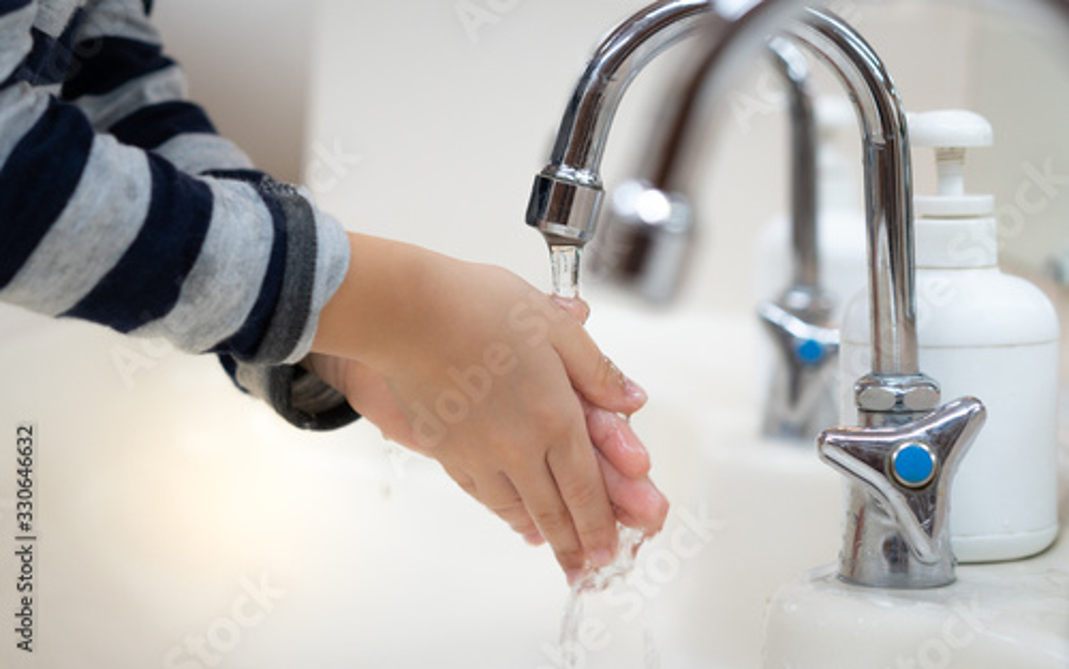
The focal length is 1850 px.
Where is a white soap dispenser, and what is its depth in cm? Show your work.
Pixel: (978, 355)
Opposite edges: (931, 112), (1016, 556)
Size in the image = √((1016 - 931)² + (556 - 112)²) = 452 px
True size ≈ 16.4 cm
Distance = focal length · true size / size in the image = 1850 · 16.4 / 452 = 67.1 cm
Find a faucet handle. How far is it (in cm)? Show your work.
Pixel: (903, 492)
Opposite edges: (875, 584), (948, 402)
Size in the image = √((948 - 875)² + (584 - 402)²) = 196 px
True size ≈ 6.7 cm
Distance = focal length · true size / size in the image = 1850 · 6.7 / 196 = 63.2 cm
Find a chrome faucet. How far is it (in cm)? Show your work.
Pixel: (807, 293)
Opposite edges: (789, 41), (802, 434)
Size in the image = √((802 - 789)² + (434 - 41)²) = 393 px
True size ≈ 20.0 cm
Distance = focal length · true size / size in the image = 1850 · 20.0 / 393 = 94.1 cm
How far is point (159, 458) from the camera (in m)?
0.951
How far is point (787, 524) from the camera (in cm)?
87.2
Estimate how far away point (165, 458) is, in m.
0.956
